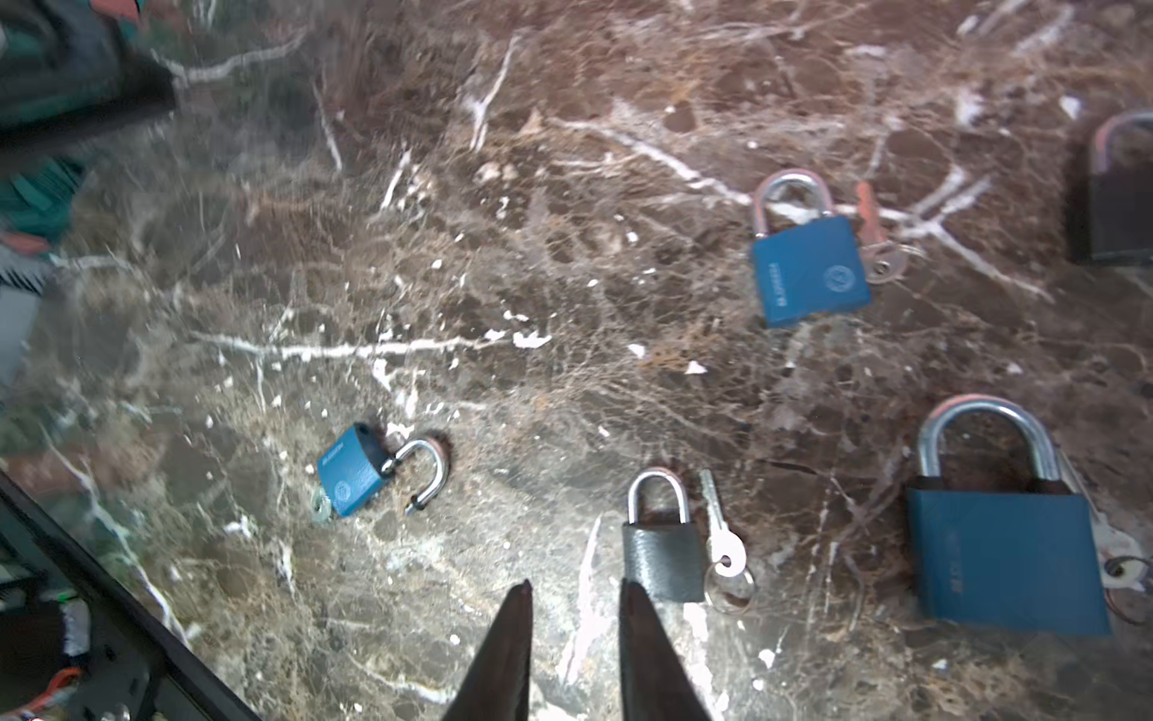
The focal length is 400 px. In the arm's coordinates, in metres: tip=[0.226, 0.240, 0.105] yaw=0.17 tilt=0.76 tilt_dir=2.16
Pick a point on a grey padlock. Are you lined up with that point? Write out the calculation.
Grey padlock: at (662, 547)
Spot straight below the gripper: (639, 541)
Error right in the picture ≈ 0.010 m
Error up in the picture ≈ -0.002 m
Picture right, in the arm's axes = (cos(yaw), sin(yaw)) = (cos(0.17), sin(0.17)) = (0.986, 0.169)
Picture up, in the arm's axes = (-sin(yaw), cos(yaw)) = (-0.169, 0.986)
Move = error right × picture right + error up × picture up = 0.010 × (0.986, 0.169) + (-0.002) × (-0.169, 0.986) = (0.010, 0.000) m
Goal = tip + move = (0.226, 0.240) + (0.010, 0.000) = (0.236, 0.240) m
Distance to move = √(0.010² + 0.000²) = 0.010 m
Lined up (within 0.02 m)? 0.010 < 0.02, so yes
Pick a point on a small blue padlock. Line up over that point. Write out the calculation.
Small blue padlock: at (806, 261)
Spot straight below the gripper: (639, 541)
Error right in the picture ≈ 0.073 m
Error up in the picture ≈ 0.103 m
Picture right, in the arm's axes = (cos(yaw), sin(yaw)) = (cos(0.17), sin(0.17)) = (0.986, 0.169)
Picture up, in the arm's axes = (-sin(yaw), cos(yaw)) = (-0.169, 0.986)
Move = error right × picture right + error up × picture up = 0.073 × (0.986, 0.169) + 0.103 × (-0.169, 0.986) = (0.055, 0.114) m
Goal = tip + move = (0.226, 0.240) + (0.055, 0.114) = (0.281, 0.354) m
Distance to move = √(0.055² + 0.114²) = 0.127 m
Lined up before the move (within 0.02 m)? 0.127 ≥ 0.02, so no
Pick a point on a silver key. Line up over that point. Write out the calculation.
Silver key: at (726, 547)
Spot straight below the gripper: (639, 541)
Error right in the picture ≈ 0.035 m
Error up in the picture ≈ -0.002 m
Picture right, in the arm's axes = (cos(yaw), sin(yaw)) = (cos(0.17), sin(0.17)) = (0.986, 0.169)
Picture up, in the arm's axes = (-sin(yaw), cos(yaw)) = (-0.169, 0.986)
Move = error right × picture right + error up × picture up = 0.035 × (0.986, 0.169) + (-0.002) × (-0.169, 0.986) = (0.035, 0.004) m
Goal = tip + move = (0.226, 0.240) + (0.035, 0.004) = (0.261, 0.244) m
Distance to move = √(0.035² + 0.004²) = 0.035 m
Lined up before the move (within 0.02 m)? 0.035 ≥ 0.02, so no
